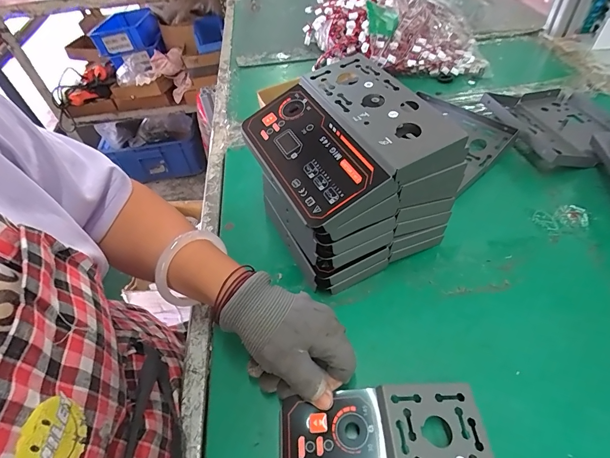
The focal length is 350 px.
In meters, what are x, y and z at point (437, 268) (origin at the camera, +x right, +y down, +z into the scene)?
(0.136, 0.040, 0.363)

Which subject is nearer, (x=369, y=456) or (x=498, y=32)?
(x=369, y=456)

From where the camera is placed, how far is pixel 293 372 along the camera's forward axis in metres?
0.25

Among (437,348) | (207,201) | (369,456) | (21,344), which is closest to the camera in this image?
(21,344)

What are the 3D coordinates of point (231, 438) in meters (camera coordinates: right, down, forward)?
(-0.058, 0.164, 0.276)

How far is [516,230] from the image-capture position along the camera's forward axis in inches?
14.99

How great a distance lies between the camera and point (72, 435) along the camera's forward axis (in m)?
0.17

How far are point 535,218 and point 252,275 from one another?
1.057 feet

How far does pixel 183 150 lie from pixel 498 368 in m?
1.53

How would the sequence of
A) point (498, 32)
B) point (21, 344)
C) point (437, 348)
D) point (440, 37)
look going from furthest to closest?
point (498, 32) → point (440, 37) → point (437, 348) → point (21, 344)

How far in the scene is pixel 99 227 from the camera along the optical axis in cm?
30.7

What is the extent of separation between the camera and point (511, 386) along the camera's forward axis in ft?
0.93

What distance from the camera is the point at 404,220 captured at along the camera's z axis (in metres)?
0.32

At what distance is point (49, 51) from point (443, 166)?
2099 mm

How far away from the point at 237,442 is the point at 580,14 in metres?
0.87

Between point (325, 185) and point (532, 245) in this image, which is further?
point (532, 245)

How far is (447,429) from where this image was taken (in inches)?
9.90

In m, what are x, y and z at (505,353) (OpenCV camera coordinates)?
(0.170, 0.106, 0.300)

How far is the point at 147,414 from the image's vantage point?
0.26m

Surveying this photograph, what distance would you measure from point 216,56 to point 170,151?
0.51m

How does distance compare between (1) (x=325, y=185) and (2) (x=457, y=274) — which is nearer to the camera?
(1) (x=325, y=185)

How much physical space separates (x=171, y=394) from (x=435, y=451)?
0.664ft

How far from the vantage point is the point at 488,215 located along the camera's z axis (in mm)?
396
